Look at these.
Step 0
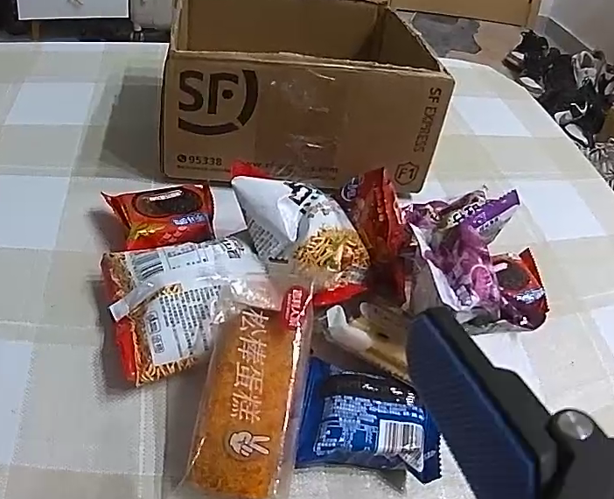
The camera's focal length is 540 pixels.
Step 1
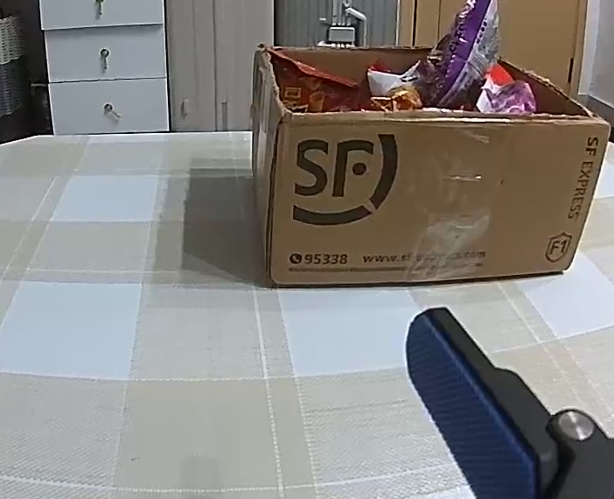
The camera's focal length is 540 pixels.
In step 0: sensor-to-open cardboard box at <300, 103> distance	0.438 m
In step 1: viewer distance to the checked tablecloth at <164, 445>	0.252 m
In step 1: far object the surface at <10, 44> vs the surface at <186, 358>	The surface at <10, 44>
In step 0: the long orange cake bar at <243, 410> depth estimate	0.299 m
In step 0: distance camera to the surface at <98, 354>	0.344 m
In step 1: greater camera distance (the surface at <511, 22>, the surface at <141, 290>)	The surface at <511, 22>
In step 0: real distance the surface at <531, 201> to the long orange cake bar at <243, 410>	0.394 m
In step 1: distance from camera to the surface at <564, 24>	2.799 m
